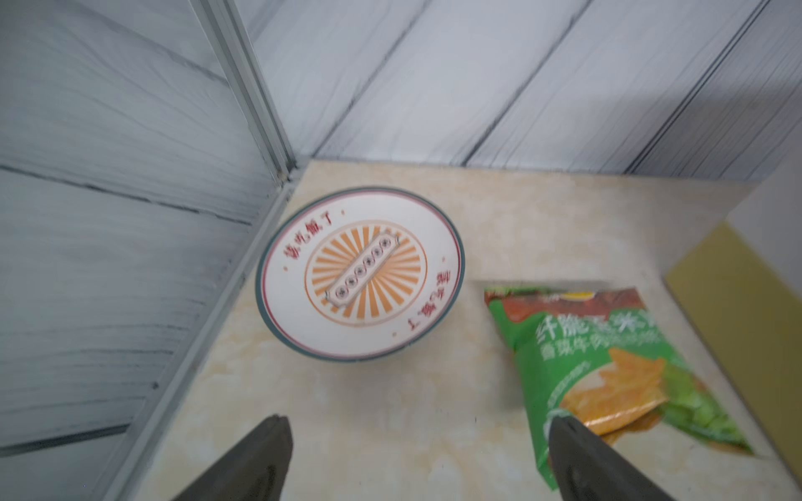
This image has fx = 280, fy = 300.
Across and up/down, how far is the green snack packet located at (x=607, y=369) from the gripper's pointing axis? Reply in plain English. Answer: The in-plane displacement from the gripper axis to the green snack packet located at (x=607, y=369) amounts to 123 millimetres right and 45 millimetres down.
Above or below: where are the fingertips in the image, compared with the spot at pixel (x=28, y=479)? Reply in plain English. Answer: In the image, the fingertips are above the spot at pixel (x=28, y=479).
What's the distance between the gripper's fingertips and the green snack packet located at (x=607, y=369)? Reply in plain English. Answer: Measured from the fingertips, the green snack packet located at (x=607, y=369) is 147 millimetres away.
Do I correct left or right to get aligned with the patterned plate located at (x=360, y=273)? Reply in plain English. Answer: For alignment with the patterned plate located at (x=360, y=273), the direction of travel is left.
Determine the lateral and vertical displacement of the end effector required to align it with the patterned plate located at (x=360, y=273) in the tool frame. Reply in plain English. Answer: The sideways and vertical offset from the gripper's axis to the patterned plate located at (x=360, y=273) is 49 millimetres left and 44 millimetres down.
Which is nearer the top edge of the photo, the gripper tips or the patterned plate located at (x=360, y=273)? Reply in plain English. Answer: The patterned plate located at (x=360, y=273) is closer to the top edge than the gripper tips.
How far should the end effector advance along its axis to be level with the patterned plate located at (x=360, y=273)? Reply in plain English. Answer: The approach depth from the fingertips to the patterned plate located at (x=360, y=273) is about 181 millimetres.
